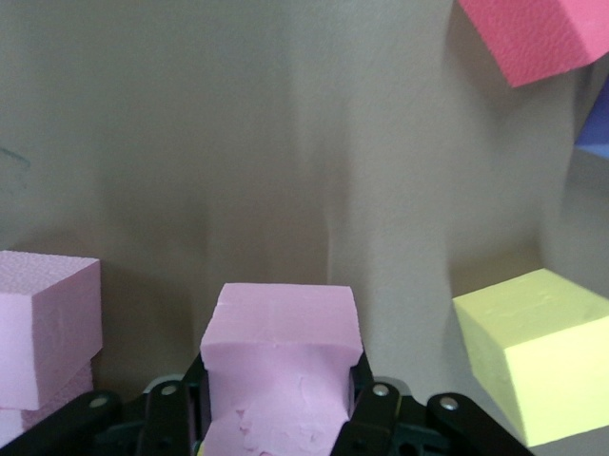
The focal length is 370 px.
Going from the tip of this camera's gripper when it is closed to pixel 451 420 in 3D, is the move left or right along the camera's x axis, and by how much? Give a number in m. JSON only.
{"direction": "right", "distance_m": 0.049}

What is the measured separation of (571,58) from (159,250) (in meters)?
0.233

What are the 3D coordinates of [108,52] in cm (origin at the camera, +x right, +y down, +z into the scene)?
(-11.0, -9.9, 20.2)

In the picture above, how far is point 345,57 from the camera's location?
204 mm

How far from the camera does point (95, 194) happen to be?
218mm

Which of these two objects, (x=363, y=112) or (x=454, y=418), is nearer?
(x=454, y=418)

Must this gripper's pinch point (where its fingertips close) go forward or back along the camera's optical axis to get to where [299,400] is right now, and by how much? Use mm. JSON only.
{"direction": "back", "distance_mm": 31}

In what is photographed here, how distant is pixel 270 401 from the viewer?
0.436 ft

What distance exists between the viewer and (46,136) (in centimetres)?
21.1

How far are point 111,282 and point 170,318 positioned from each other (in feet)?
0.140

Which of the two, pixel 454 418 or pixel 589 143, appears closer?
pixel 454 418

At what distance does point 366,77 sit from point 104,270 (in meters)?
0.196

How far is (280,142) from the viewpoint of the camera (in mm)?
213

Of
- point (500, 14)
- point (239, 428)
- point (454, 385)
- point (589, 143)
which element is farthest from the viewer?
point (454, 385)

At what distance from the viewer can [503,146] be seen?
0.705 ft

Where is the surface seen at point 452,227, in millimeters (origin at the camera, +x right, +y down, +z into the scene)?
(88, -3, 225)

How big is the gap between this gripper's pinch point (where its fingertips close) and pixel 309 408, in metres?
0.032

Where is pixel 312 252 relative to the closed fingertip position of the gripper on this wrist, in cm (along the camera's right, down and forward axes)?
(1.3, -5.0, 6.3)

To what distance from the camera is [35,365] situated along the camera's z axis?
0.583ft

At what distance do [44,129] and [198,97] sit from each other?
91 millimetres

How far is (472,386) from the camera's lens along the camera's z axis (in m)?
0.247

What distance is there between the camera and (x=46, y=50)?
0.660ft

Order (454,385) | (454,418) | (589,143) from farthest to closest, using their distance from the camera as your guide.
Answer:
(454,385) > (589,143) > (454,418)

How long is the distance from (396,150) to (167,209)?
0.458 feet

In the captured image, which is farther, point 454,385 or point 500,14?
point 454,385

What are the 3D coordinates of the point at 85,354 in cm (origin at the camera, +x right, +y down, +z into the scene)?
(-13.4, 7.4, 22.0)

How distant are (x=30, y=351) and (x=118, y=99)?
0.455ft
